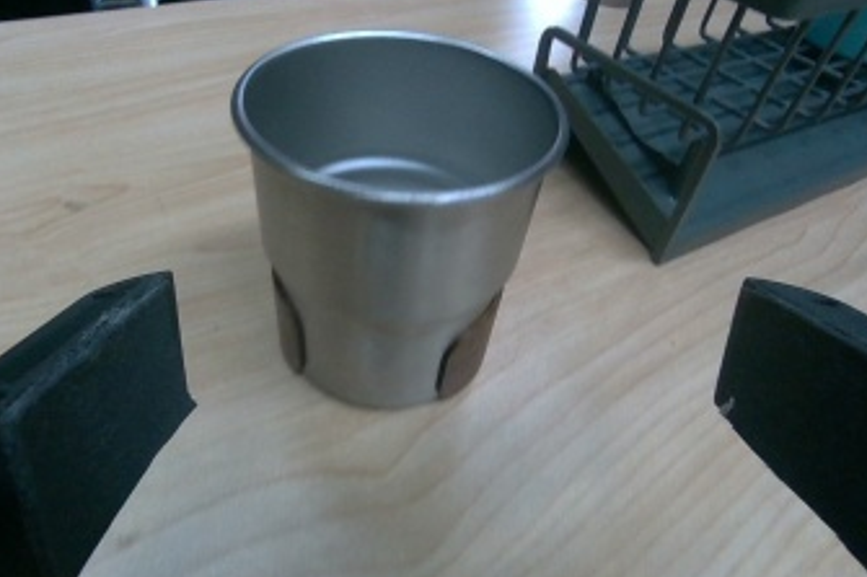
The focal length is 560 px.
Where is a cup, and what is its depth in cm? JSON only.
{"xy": [405, 130], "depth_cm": 17.9}
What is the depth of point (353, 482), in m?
0.15
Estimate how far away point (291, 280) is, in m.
0.14
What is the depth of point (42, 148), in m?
0.25
